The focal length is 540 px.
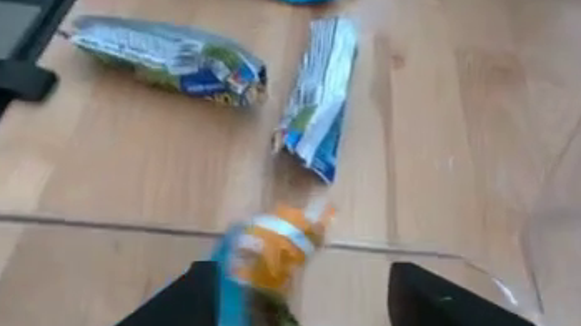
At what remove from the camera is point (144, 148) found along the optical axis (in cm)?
30.1

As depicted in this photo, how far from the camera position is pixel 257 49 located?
37.1 cm

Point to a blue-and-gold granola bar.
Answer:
(248, 325)

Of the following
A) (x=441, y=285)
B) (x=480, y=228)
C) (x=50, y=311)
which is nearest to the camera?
(x=441, y=285)

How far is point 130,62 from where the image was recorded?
32.3 cm

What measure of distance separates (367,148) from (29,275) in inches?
7.56

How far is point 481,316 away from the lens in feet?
0.27

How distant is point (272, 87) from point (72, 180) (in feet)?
0.44

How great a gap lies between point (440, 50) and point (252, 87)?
0.506 feet

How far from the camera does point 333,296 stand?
0.829 ft

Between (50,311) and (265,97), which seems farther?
(265,97)

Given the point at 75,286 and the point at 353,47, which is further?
the point at 353,47

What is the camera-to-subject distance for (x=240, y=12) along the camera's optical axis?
0.40 m

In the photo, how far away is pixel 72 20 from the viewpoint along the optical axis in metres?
0.37

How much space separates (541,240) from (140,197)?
0.21 m

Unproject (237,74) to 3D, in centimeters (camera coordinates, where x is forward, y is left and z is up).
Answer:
(30.9, 3.1, 5.0)

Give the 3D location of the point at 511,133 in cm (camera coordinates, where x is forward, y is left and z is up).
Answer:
(34.2, -13.4, 1.7)

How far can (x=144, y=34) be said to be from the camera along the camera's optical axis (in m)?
0.32
